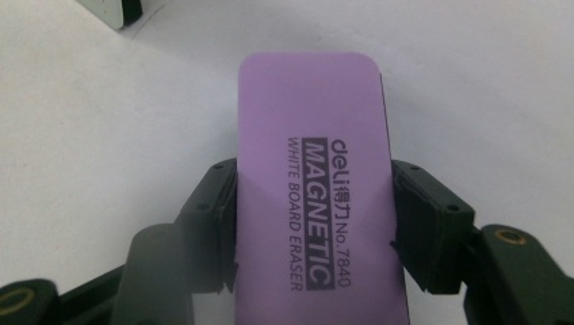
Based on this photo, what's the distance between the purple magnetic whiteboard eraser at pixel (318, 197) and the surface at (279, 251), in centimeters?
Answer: I get 1.9 cm.
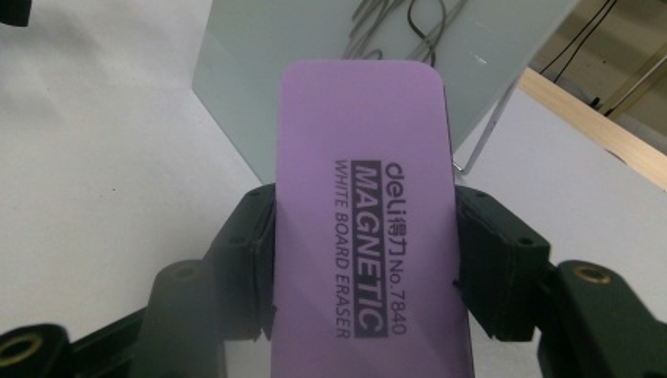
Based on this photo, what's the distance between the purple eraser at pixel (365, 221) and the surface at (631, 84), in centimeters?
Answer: I get 156.1 cm.
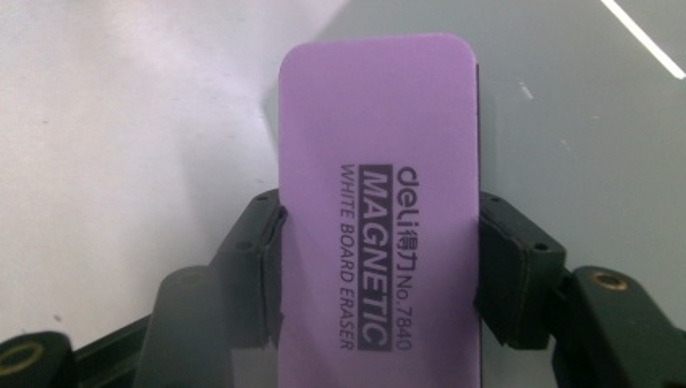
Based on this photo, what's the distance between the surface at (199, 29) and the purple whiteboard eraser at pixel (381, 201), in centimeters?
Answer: I get 15.7 cm.
